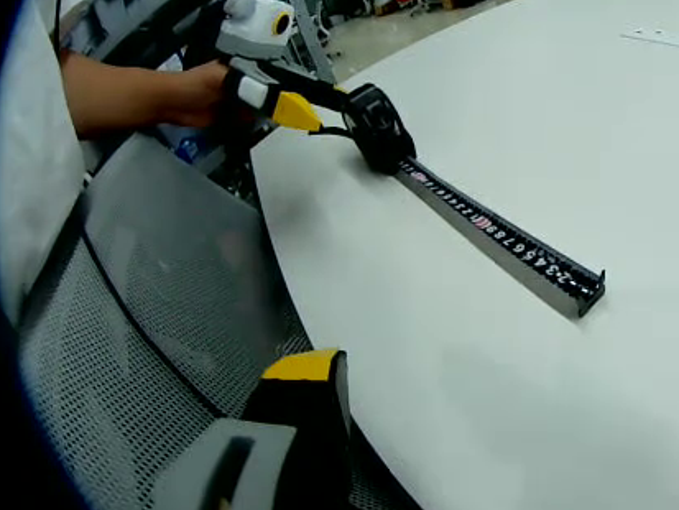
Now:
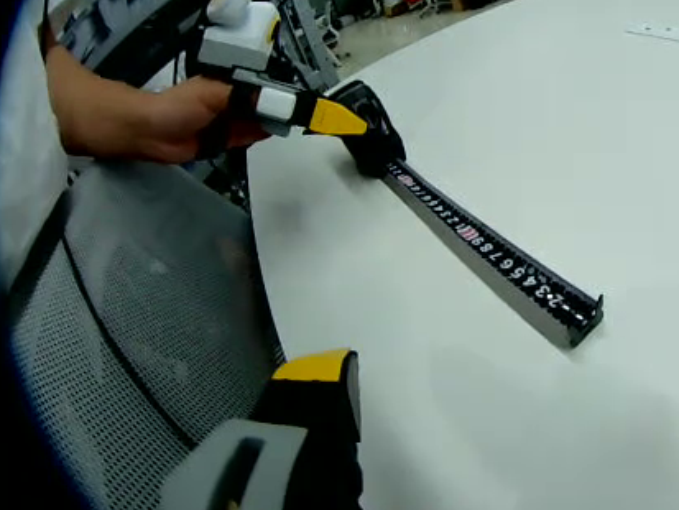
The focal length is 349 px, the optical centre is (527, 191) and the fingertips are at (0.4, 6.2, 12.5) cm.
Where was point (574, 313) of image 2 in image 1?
[581, 287]
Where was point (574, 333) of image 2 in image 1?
[582, 303]
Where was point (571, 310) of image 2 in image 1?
[577, 284]
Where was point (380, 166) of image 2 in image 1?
[393, 164]
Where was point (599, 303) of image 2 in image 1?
[601, 278]
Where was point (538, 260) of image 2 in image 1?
[547, 244]
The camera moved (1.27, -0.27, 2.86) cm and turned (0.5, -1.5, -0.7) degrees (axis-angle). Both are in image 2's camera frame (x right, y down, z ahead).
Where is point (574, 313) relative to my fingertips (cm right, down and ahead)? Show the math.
In image 1: (581, 287)
Lens distortion: too large to triangulate
Estimated depth: about 16.8 cm
Right of the camera: about 2.4 cm
Down from the camera: about 6.2 cm
Offset = (right, down, depth) - fingertips = (2.4, 6.2, 16.8) - (0.4, 6.2, 12.5) = (2.0, 0.0, 4.3) cm
Between the fingers? no
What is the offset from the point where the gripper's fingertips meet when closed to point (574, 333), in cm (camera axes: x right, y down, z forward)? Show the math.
In image 1: (582, 303)
Lens distortion: too large to triangulate
Estimated depth: about 16.2 cm
Right of the camera: about 2.4 cm
Down from the camera: about 7.0 cm
Offset = (right, down, depth) - fingertips = (2.4, 7.0, 16.2) - (0.4, 6.2, 12.5) = (2.0, 0.8, 3.7) cm
Between the fingers? no
